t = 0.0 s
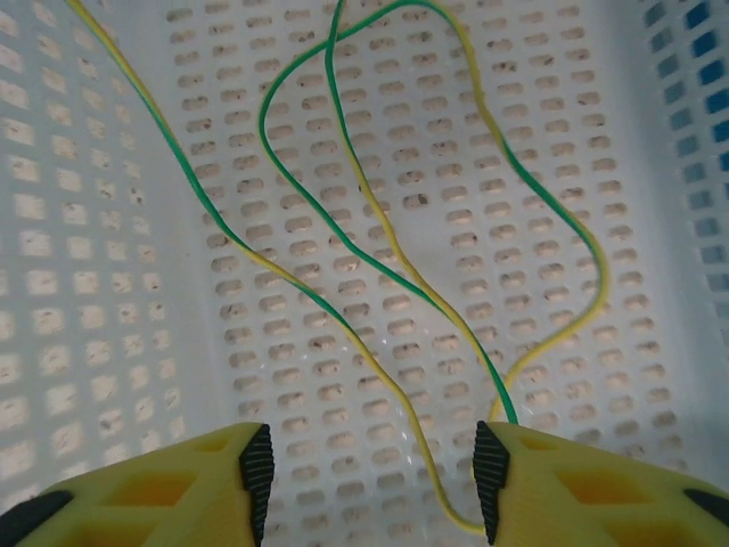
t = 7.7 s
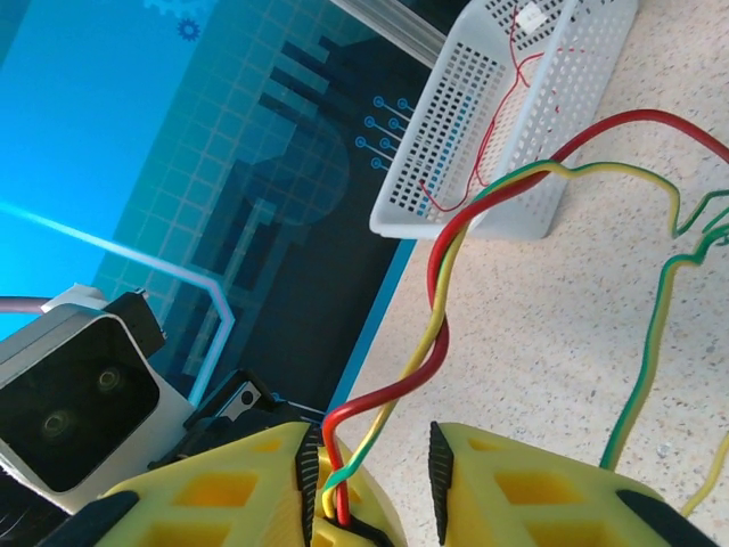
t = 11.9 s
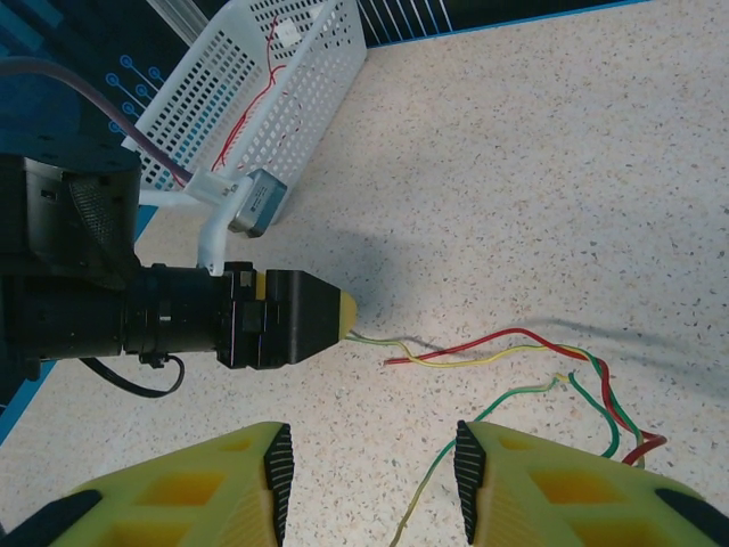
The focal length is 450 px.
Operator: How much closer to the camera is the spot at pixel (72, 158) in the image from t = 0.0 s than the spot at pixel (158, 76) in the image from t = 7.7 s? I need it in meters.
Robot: 0.489 m
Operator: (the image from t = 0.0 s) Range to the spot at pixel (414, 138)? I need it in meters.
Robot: 0.179 m
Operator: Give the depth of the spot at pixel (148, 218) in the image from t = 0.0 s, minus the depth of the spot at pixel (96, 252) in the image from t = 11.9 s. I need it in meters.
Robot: -0.049 m
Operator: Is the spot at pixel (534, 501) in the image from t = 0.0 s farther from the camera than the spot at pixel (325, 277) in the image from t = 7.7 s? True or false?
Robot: false
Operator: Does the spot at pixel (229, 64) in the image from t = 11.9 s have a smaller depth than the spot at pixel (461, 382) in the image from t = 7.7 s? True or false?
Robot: false
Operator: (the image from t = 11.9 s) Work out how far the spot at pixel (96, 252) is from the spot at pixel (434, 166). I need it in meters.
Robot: 0.304 m
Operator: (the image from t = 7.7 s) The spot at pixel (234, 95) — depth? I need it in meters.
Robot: 0.657 m
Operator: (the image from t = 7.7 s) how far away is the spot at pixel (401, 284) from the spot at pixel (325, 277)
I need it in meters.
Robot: 0.133 m
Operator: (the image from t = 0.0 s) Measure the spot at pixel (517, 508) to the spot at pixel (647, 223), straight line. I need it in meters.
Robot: 0.151 m
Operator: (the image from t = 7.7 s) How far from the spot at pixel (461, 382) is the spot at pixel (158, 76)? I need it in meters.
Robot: 0.575 m
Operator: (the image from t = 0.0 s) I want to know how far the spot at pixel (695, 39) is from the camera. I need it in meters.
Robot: 0.157 m
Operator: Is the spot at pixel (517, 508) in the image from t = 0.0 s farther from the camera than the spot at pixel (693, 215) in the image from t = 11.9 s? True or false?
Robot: false
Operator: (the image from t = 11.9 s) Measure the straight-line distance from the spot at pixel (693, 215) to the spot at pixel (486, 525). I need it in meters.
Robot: 0.299 m
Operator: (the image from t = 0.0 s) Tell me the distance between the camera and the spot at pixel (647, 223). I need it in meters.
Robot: 0.177 m
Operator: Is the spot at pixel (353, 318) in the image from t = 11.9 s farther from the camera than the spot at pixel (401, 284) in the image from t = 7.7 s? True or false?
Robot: false
